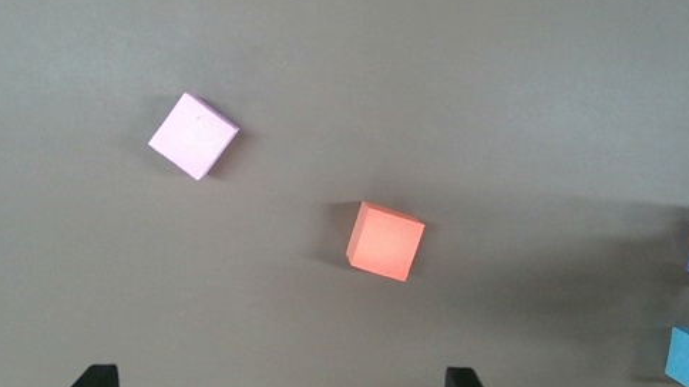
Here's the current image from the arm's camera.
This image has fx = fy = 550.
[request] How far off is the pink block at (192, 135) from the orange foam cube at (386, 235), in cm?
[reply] Approx. 21.6cm.
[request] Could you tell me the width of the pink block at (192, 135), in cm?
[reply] Approx. 6.2cm.
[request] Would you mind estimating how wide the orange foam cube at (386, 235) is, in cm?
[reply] Approx. 6.8cm.
